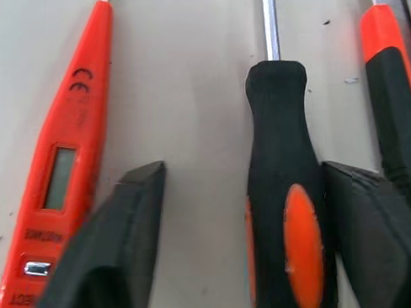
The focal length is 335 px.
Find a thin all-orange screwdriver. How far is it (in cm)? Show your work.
Position in the image: (55, 183)
Endpoints: (34, 154), (98, 171)
Span in pixels = sqrt((98 - 34)^2 + (171 - 154)^2) = 66 px
Real span ≈ 1.7 cm
Depth = focal length * real span / span in pixels = 335 * 1.7 / 66 = 8.6 cm
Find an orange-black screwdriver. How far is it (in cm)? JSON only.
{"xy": [286, 230], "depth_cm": 8.4}
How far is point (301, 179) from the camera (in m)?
0.09
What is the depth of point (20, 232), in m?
0.08
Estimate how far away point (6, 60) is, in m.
0.10
